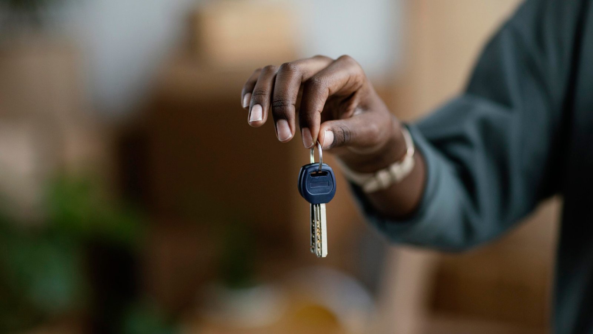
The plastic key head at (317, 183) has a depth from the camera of 620 millimeters.
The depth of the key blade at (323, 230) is 617 millimeters.
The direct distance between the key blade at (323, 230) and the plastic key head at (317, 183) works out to 32 millimeters.
